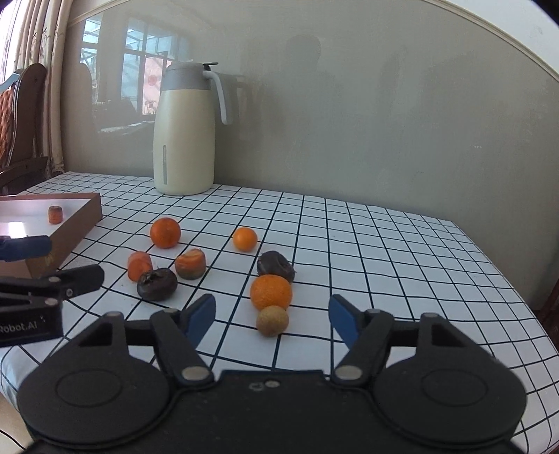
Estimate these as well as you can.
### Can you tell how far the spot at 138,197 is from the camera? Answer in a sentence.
The distance between the lens and the spot at 138,197 is 475 mm.

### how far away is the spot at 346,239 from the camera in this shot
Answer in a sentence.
The camera sees the spot at 346,239 at a depth of 394 mm.

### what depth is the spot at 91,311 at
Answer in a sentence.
The distance between the camera and the spot at 91,311 comes out to 203 mm.

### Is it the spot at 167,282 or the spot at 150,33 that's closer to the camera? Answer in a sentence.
Of the spot at 167,282 and the spot at 150,33, the lower depth value goes to the spot at 167,282.

